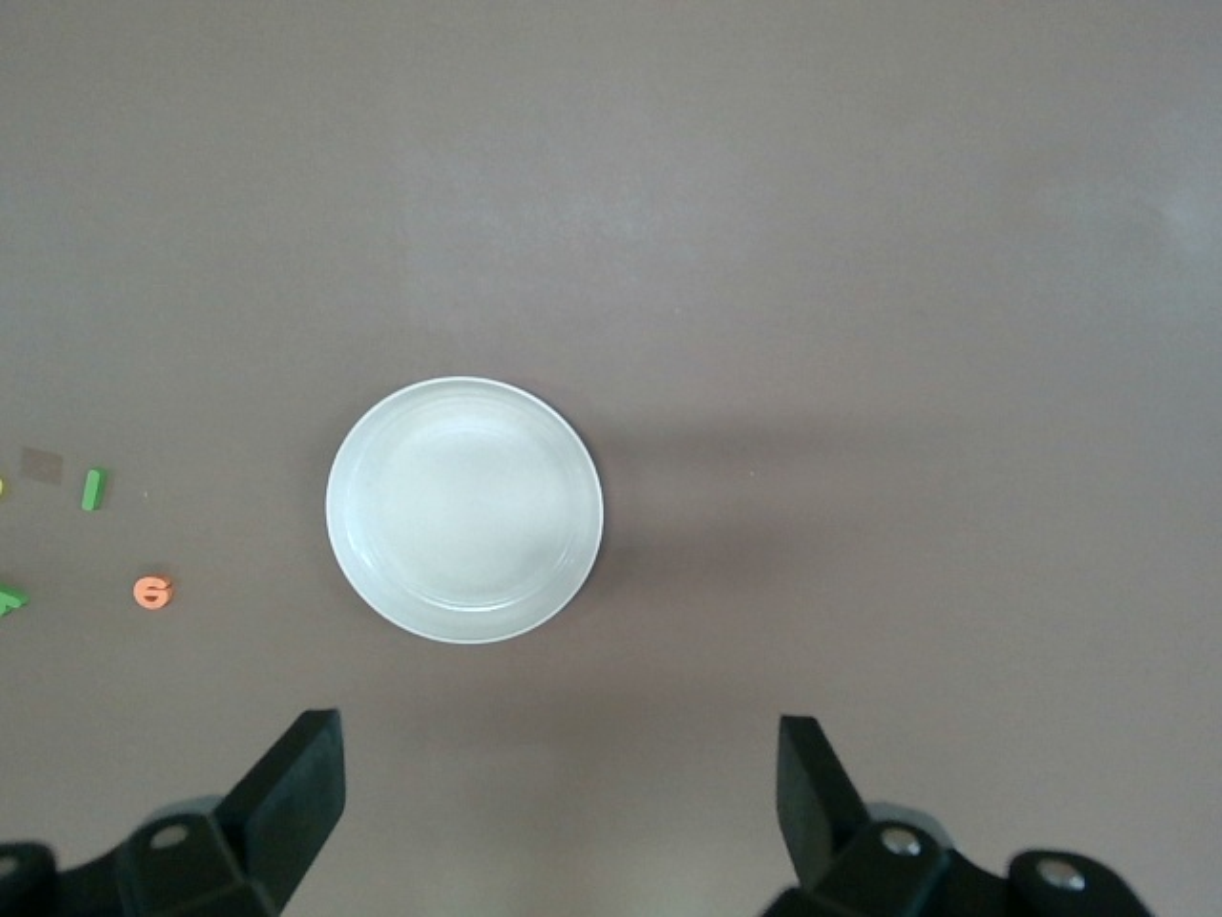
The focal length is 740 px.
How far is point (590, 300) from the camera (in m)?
0.53
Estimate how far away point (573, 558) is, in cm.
54.6
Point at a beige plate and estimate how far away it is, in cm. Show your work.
Pixel: (466, 507)
Opposite edges: (325, 510), (604, 510)
Size in pixels = 604 - 325 = 279 px
True size: about 19.9 cm
Depth = focal length * true size / size in pixels = 740 * 19.9 / 279 = 52.8 cm
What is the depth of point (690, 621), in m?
0.57
